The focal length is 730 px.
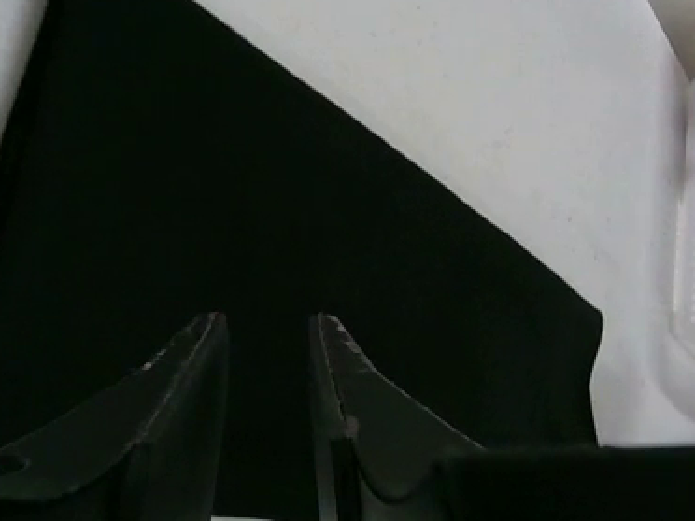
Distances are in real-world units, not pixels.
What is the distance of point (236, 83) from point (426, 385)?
166mm

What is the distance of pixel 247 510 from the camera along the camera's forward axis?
0.837 feet

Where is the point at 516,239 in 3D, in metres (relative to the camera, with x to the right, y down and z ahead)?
(0.099, -0.012, 0.440)

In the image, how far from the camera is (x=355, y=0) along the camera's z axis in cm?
32.1

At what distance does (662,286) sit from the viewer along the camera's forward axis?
0.671 m

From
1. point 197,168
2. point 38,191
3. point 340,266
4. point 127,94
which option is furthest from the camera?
point 340,266

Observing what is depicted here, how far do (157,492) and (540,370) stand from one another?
1.252 feet

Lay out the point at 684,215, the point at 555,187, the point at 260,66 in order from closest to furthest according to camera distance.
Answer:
1. the point at 260,66
2. the point at 555,187
3. the point at 684,215

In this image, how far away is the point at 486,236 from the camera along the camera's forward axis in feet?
1.289

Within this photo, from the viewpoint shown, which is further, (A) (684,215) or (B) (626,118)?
(A) (684,215)

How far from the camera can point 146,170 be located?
0.737ft

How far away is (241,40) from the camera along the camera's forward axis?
0.259 metres

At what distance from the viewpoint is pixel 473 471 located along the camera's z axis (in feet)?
0.119

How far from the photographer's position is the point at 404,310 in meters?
0.330

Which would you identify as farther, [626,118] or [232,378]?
[626,118]

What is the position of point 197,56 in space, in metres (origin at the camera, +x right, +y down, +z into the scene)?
(-0.051, -0.069, 0.242)

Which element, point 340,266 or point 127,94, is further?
point 340,266

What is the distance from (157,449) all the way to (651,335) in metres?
0.624

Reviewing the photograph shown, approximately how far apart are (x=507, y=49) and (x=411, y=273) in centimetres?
18.1

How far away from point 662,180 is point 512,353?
0.358 metres

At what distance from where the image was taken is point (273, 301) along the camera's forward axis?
26.4cm

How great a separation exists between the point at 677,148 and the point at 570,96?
0.879ft

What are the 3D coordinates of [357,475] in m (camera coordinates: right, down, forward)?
(0.001, 0.021, 0.072)
